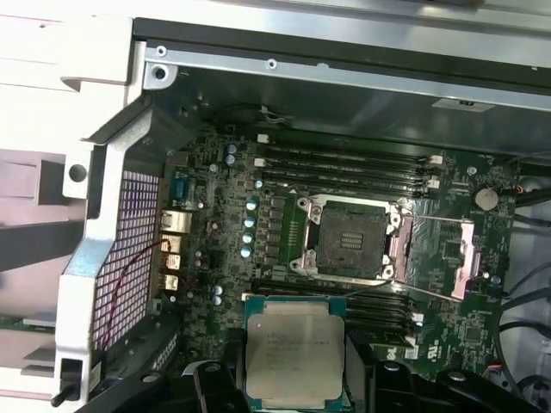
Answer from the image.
**Which way should the camera pan to bring the motherboard at (397, 228) to the centre of the view, left or right?**
right

**Suppose the left side of the image were blacked out. Would the part of the motherboard at (397, 228) be hidden?**
no

